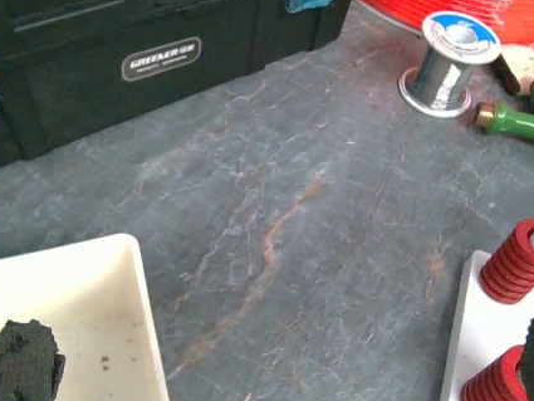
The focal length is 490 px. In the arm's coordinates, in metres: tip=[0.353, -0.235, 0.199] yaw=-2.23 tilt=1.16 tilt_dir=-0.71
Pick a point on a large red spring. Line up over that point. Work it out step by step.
Large red spring: at (532, 252)
Where the gripper would land: below the image
Offset right in the image ≈ 0.144 m
Offset up in the image ≈ 0.119 m
Image right, in the arm's axes = (cos(yaw), sin(yaw)) = (cos(-2.23), sin(-2.23)) = (-0.612, -0.790)
Image up, in the arm's axes = (-sin(yaw), cos(yaw)) = (0.790, -0.612)
Move = offset right · image right + offset up · image up = 0.144 · (-0.612, -0.790) + 0.119 · (0.790, -0.612) = (0.006, -0.187) m
Target = tip + move = (0.353, -0.235) + (0.006, -0.187) = (0.359, -0.422) m
Length of the move = √(0.006² + (-0.187)²) = 0.187 m
Lined up before moving (within 0.02 m)? 0.187 ≥ 0.02, so no
